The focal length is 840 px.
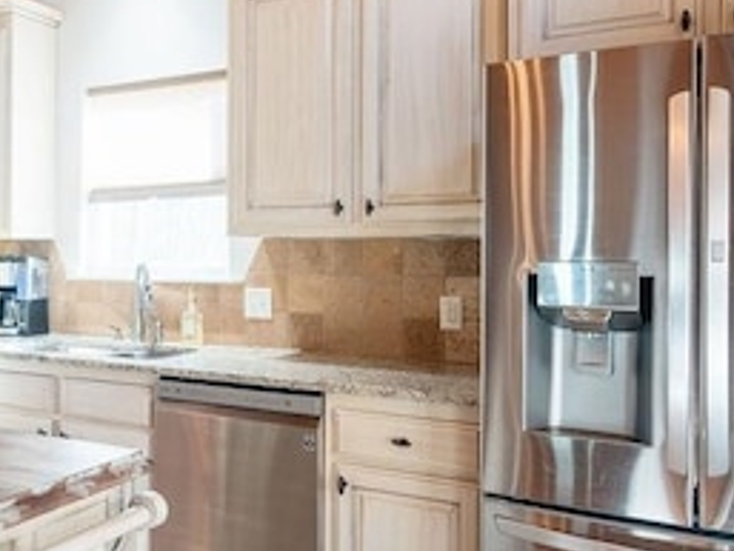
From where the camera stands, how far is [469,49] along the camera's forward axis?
2.88 m

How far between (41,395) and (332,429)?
1207 millimetres

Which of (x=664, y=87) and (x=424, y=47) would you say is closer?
(x=664, y=87)

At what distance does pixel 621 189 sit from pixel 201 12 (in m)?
2.14

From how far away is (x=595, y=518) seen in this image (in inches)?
88.5

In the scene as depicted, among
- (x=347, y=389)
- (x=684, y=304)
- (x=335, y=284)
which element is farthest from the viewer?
(x=335, y=284)

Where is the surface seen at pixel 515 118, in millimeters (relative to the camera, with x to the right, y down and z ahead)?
(353, -404, 2298)

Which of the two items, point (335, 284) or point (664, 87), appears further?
point (335, 284)

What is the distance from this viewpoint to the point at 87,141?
384cm

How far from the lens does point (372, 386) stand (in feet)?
8.90

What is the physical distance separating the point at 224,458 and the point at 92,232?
154 centimetres

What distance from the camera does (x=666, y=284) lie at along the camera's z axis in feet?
7.07

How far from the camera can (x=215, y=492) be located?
2889 mm

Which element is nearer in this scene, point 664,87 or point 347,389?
point 664,87

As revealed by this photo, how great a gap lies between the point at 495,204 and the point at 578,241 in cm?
22

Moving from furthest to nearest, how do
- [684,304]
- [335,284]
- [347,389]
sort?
[335,284], [347,389], [684,304]

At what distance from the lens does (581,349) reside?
2.25 m

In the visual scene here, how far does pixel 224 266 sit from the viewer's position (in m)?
3.64

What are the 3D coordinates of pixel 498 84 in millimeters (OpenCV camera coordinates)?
(316, -499, 2321)

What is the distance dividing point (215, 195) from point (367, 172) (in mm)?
948

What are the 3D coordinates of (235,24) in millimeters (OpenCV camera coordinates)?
(-509, -964, 3172)

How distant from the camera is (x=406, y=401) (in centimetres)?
269

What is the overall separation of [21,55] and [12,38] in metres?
0.09
